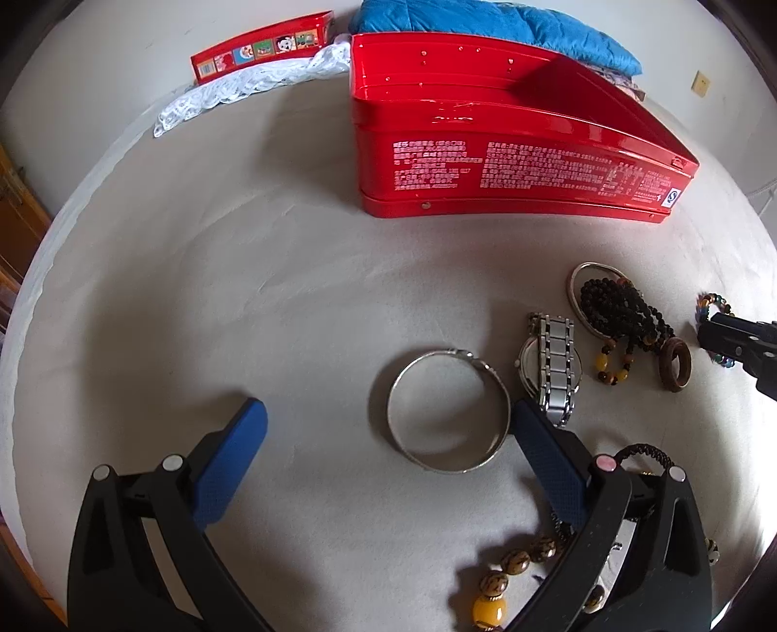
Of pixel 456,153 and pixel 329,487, pixel 456,153 is higher.
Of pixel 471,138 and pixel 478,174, pixel 478,174 is lower.
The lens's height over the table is 11.4 cm.
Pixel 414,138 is 4.8 cm above the table.
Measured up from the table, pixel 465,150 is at 4.1 cm.
